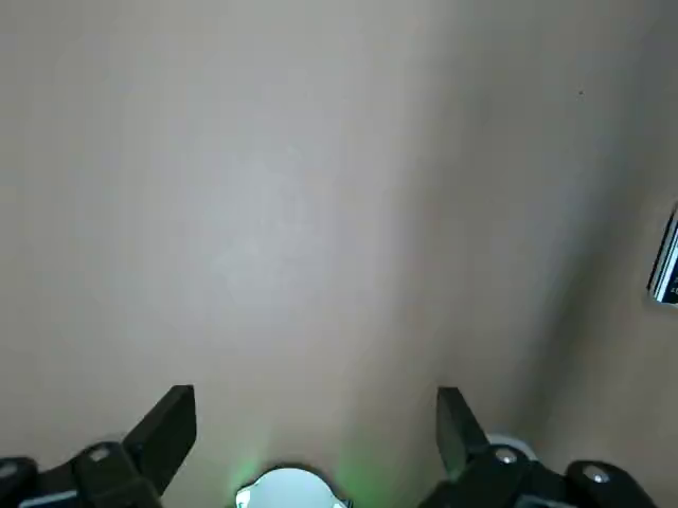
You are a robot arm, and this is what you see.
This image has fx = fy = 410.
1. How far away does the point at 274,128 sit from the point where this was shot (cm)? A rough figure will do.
54
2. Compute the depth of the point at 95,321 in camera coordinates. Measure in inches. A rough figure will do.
25
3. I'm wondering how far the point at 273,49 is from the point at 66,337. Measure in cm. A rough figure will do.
53
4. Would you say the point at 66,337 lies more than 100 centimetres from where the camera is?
No
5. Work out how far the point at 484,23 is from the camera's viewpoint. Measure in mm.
501
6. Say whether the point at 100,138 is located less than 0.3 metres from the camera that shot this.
No
